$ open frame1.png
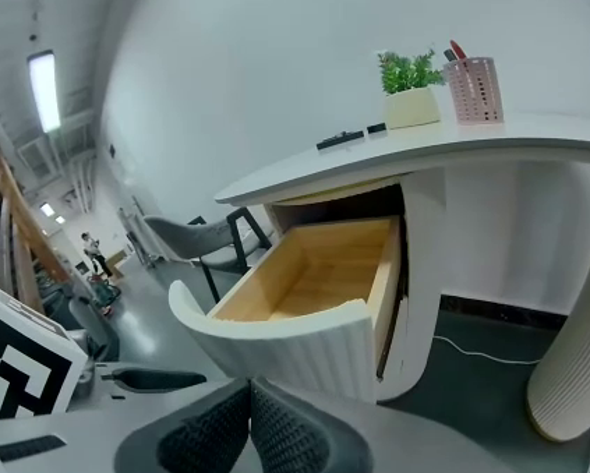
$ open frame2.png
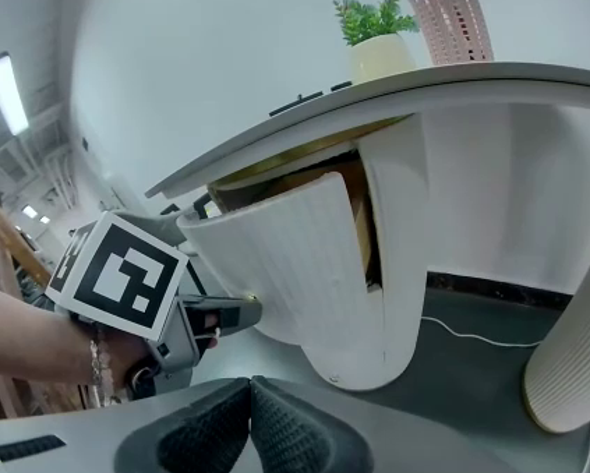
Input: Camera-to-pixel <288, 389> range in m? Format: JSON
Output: {"result_m": 0.079}
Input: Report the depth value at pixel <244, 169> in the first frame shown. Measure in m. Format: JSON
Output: {"result_m": 1.179}
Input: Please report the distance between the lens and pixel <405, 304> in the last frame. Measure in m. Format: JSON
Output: {"result_m": 0.398}
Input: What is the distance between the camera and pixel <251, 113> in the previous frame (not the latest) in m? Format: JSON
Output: {"result_m": 0.966}
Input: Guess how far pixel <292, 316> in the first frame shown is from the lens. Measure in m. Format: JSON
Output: {"result_m": 0.380}
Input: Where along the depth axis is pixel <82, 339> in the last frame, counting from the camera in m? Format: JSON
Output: {"result_m": 0.085}
